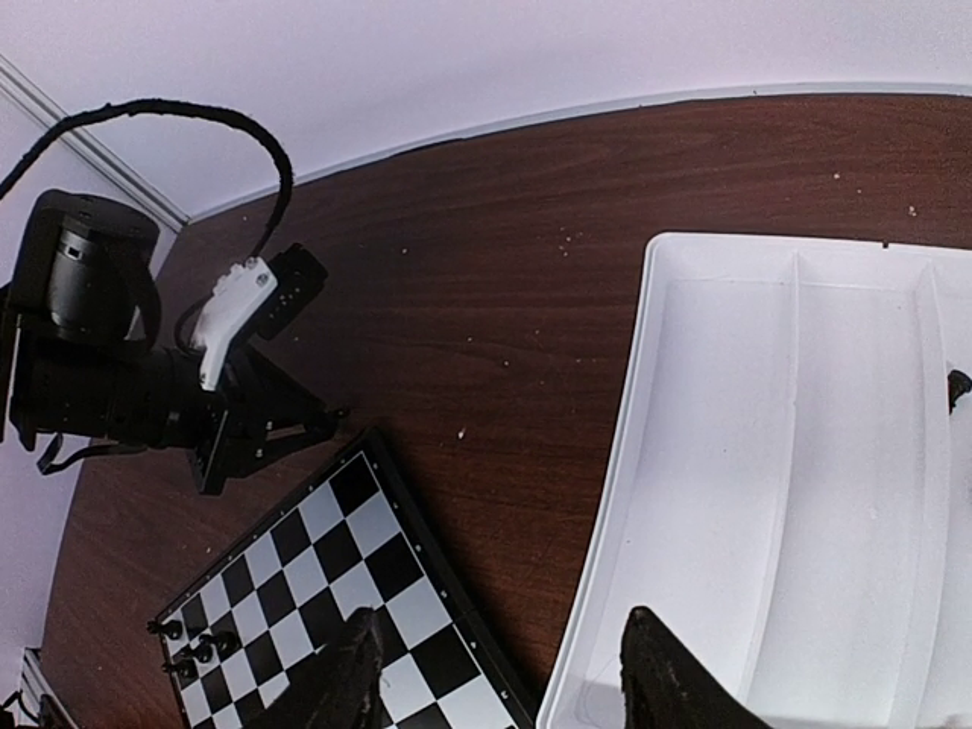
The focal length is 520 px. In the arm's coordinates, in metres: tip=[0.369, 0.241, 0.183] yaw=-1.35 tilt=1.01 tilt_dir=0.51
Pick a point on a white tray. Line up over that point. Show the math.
White tray: at (784, 515)
Going straight down, the gripper lands at: (643, 628)
Gap right in the picture ≈ 0.077 m
Gap up in the picture ≈ 0.044 m
Picture right, in the arm's axes = (cos(yaw), sin(yaw)) = (cos(-1.35), sin(-1.35)) = (0.219, -0.976)
Picture up, in the arm's axes = (-sin(yaw), cos(yaw)) = (0.976, 0.219)
Move = gap right · picture right + gap up · picture up = 0.077 · (0.219, -0.976) + 0.044 · (0.976, 0.219) = (0.060, -0.066) m
Target = tip + move = (0.369, 0.241) + (0.060, -0.066) = (0.429, 0.175) m
Length of the move = √(0.060² + (-0.066)²) = 0.089 m
Lined up to begin with (within 0.02 m)? 0.089 ≥ 0.02, so no
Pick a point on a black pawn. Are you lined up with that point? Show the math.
Black pawn: at (170, 629)
Going straight down, the gripper lands at: (643, 628)
Gap right in the picture ≈ -0.352 m
Gap up in the picture ≈ -0.021 m
Picture right, in the arm's axes = (cos(yaw), sin(yaw)) = (cos(-1.35), sin(-1.35)) = (0.219, -0.976)
Picture up, in the arm's axes = (-sin(yaw), cos(yaw)) = (0.976, 0.219)
Move = gap right · picture right + gap up · picture up = -0.352 · (0.219, -0.976) + (-0.021) · (0.976, 0.219) = (-0.098, 0.339) m
Target = tip + move = (0.369, 0.241) + (-0.098, 0.339) = (0.271, 0.580) m
Length of the move = √((-0.098)² + 0.339²) = 0.353 m
Lined up (within 0.02 m)? 0.353 ≥ 0.02, so no
